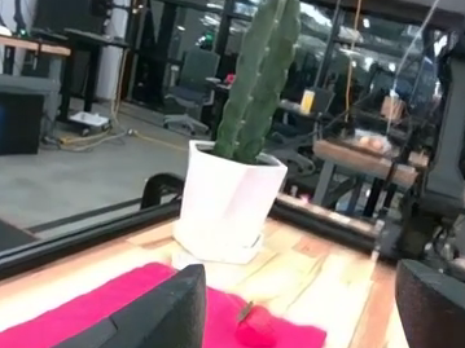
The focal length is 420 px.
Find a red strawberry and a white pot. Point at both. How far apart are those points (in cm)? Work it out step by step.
Red strawberry: pixel (254, 327), depth ≈ 40.8 cm
White pot: pixel (232, 189), depth ≈ 53.8 cm
Offset in the image plane ≈ 14.3 cm
Depth offset = 53.8 - 40.8 = 13.0 cm
Straight-line distance = √(offset in the image plane² + depth offset²) = √(14.3² + 13.0²) = 19.3 cm
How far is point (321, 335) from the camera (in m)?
0.455
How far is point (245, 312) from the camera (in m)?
0.421
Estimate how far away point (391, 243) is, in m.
0.758
